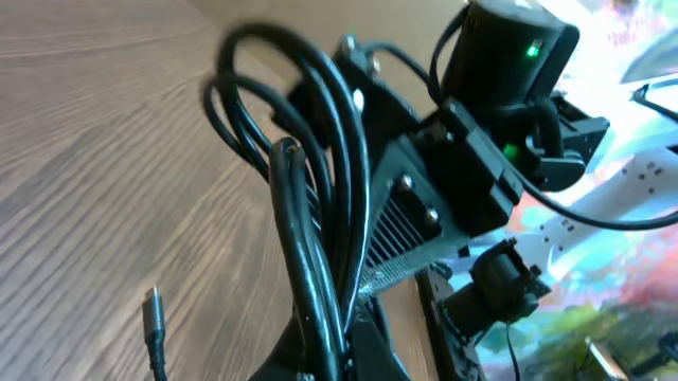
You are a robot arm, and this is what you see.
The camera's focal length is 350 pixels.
The camera's distance to the surface at (548, 46) is greater than its distance to the surface at (337, 228) by 10.7 cm.
The camera is separated from the surface at (564, 232) by 41.9 cm.
The camera sees the surface at (501, 119) at a depth of 22.3 cm.
The distance from the camera to the surface at (660, 70) is 87.5 cm.
